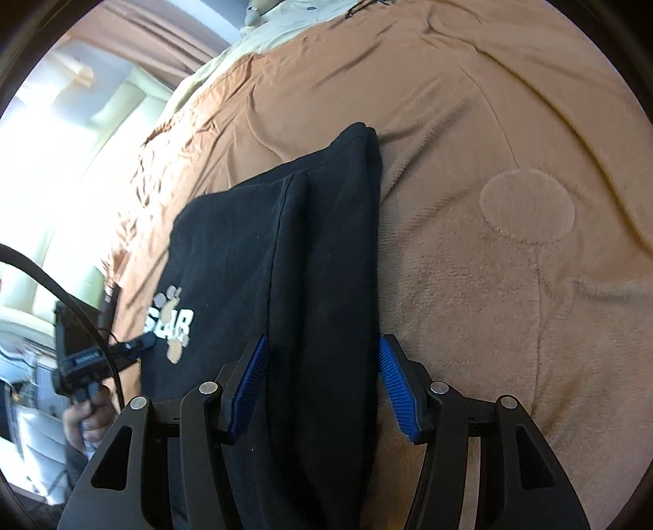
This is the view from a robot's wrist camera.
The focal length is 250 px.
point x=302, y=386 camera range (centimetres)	12.2
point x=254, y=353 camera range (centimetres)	10.0
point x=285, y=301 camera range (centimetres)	14.6
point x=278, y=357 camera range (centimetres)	12.8
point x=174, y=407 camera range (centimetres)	6.8
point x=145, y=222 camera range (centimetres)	65.0
